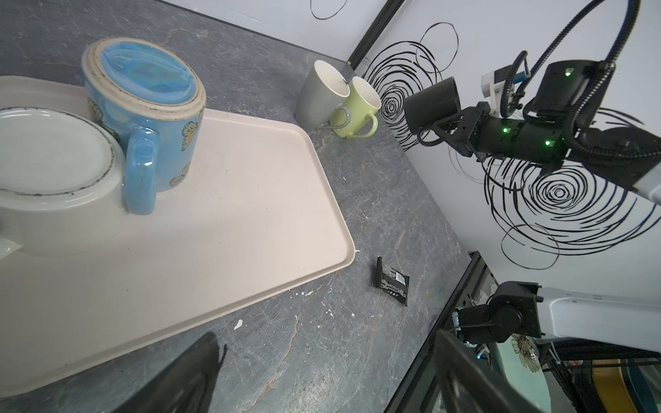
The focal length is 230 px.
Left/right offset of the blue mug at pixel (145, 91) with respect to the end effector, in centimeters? 14.4 centimeters to the left.
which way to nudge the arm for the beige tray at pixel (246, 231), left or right Left.
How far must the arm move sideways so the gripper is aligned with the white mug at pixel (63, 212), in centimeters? 17.8 centimeters to the left.
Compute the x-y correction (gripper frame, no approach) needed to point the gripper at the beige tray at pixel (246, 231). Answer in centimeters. 10.4 centimeters to the left, 7.2 centimeters down.
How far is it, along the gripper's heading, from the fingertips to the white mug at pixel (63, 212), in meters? About 0.080 meters.
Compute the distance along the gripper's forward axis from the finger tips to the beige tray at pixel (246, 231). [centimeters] About 20.1 centimeters.
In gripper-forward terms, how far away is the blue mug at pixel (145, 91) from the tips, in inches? About 5.8 inches.
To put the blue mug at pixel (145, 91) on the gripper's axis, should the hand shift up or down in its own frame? Up.
